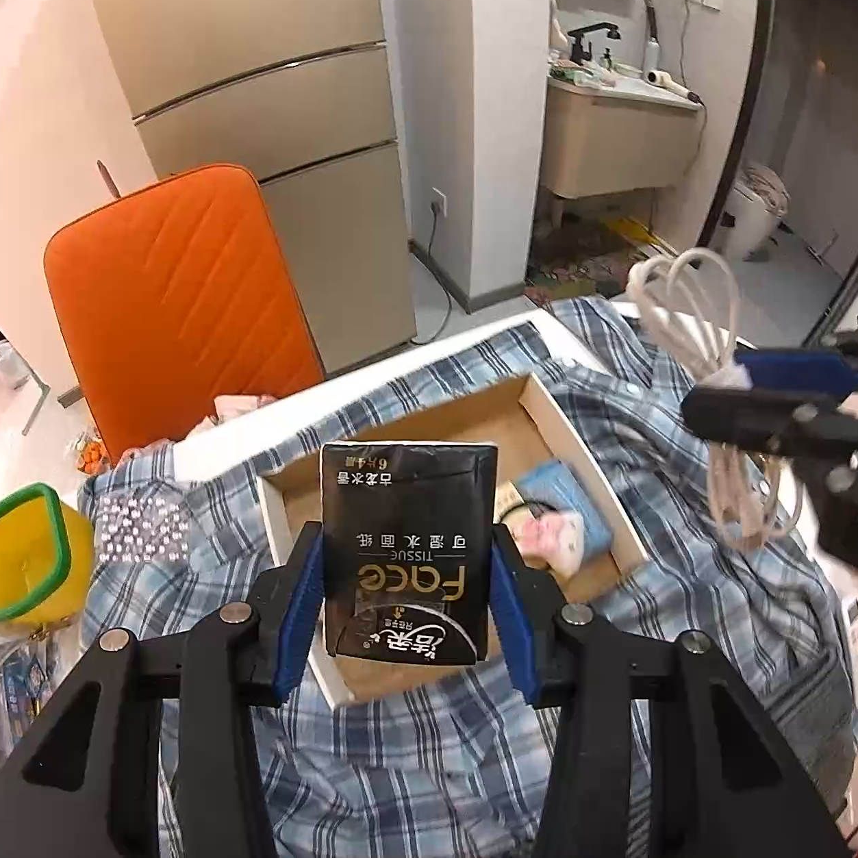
With the camera as the reference point, is the cardboard box at (518, 417) closer or farther than the black tissue pack at (408, 513)? farther
Is the plaid shirt at (442, 766) closer to the camera than the cardboard box at (518, 417)? Answer closer if so, farther if not. closer
Does the plaid shirt at (442, 766) need to move down or up in the image so that it reaches the black tissue pack at (408, 513)? up
From the plaid shirt at (442, 766), is the cardboard box at (518, 417) down or up in the frame? up
I'm curious, is the black tissue pack at (408, 513) narrower than 0.06 m? Write 1 for yes and 0 for no. 1
